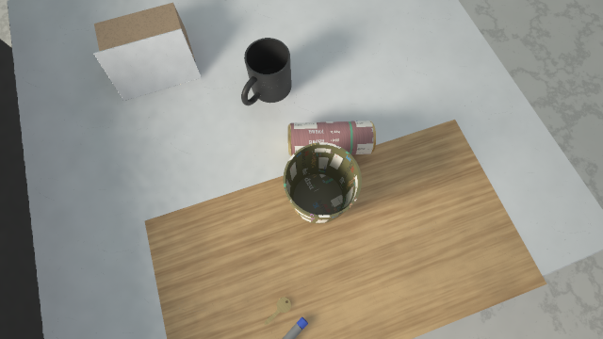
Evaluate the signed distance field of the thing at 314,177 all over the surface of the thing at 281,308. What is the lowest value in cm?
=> 11.1
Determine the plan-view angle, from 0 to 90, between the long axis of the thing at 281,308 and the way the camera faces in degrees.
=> 37
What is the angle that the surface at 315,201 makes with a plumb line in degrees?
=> 90
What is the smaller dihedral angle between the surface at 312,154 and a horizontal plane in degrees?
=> 87
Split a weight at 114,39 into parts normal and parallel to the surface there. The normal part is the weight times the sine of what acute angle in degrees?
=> 90
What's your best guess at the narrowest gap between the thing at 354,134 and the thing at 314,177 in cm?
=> 1.8
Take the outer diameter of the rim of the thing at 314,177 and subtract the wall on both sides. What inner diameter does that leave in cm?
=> 9.3
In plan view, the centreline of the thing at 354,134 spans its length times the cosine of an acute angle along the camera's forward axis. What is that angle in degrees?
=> 87
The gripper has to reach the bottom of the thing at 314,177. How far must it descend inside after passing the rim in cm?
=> 10.2
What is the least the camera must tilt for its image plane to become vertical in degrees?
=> 72
